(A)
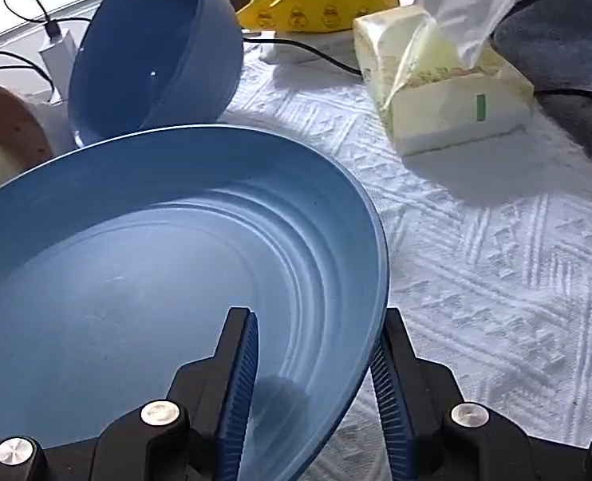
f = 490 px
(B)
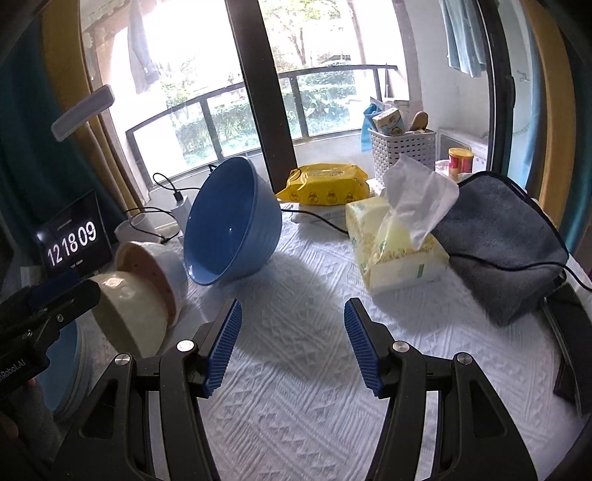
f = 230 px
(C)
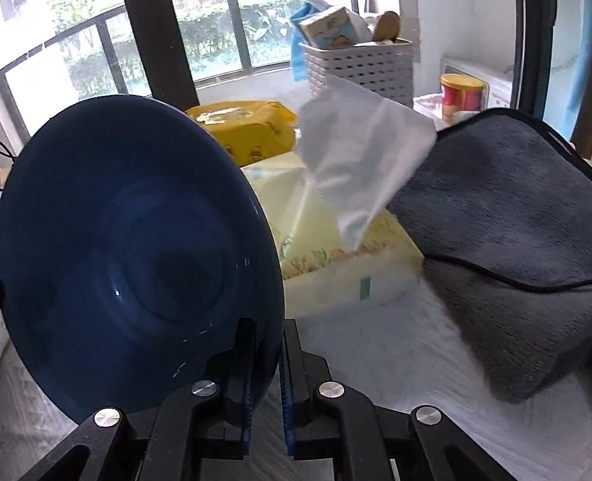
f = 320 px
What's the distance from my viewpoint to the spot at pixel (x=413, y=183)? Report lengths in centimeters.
22.4 centimeters

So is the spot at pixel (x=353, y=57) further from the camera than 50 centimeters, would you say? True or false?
false

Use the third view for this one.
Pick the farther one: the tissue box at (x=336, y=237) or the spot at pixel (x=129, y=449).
the tissue box at (x=336, y=237)

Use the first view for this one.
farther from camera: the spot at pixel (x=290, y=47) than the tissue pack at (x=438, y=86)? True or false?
true

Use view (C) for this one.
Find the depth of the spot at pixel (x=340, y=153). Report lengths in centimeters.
18.3 centimeters

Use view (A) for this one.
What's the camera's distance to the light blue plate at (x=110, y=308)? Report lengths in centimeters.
17.0 centimeters

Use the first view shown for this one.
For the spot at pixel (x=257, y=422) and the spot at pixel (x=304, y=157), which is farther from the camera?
the spot at pixel (x=304, y=157)

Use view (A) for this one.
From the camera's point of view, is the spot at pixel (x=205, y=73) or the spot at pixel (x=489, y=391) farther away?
the spot at pixel (x=205, y=73)

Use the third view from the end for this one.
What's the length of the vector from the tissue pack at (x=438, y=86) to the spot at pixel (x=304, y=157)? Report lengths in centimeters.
13.6 centimeters

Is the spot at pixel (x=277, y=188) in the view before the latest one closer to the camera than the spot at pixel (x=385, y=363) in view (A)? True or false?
false

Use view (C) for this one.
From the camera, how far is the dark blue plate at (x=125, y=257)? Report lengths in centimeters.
15.9 centimeters

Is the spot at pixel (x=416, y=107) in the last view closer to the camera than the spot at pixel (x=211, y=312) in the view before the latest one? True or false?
false

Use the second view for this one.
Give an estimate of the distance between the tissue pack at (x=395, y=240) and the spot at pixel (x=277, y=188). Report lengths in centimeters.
38.1 centimeters

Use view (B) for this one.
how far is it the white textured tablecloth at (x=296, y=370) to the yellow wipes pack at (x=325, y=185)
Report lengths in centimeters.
26.2 centimeters

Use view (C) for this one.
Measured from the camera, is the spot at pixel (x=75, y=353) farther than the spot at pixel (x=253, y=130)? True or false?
false

